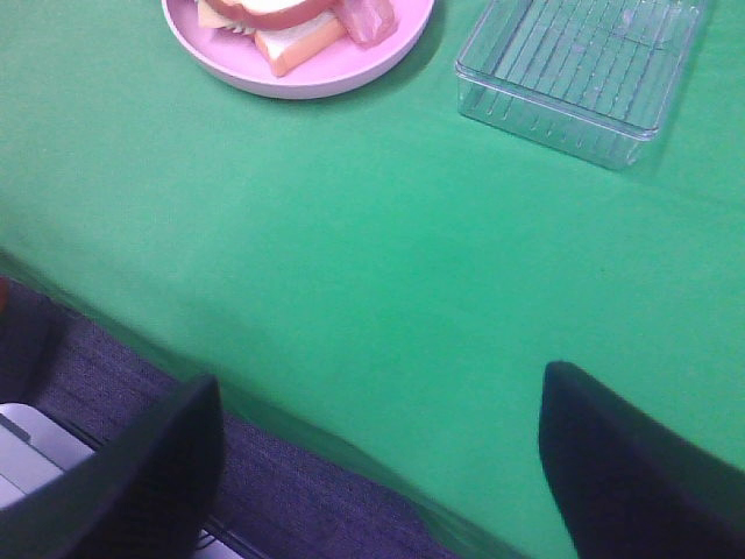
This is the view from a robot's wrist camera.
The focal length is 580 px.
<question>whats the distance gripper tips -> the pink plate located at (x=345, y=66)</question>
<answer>35.5 centimetres</answer>
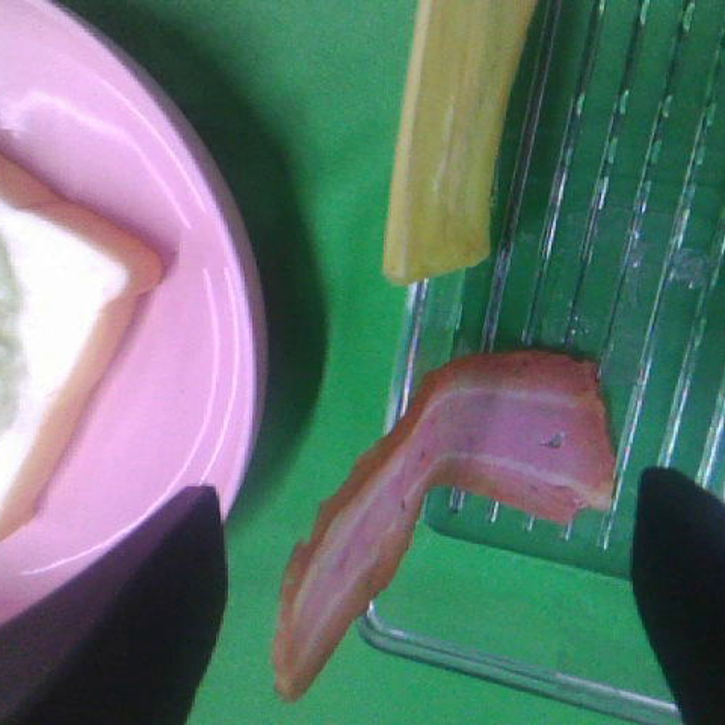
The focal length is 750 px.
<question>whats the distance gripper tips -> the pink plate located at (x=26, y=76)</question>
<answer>19.0 centimetres</answer>
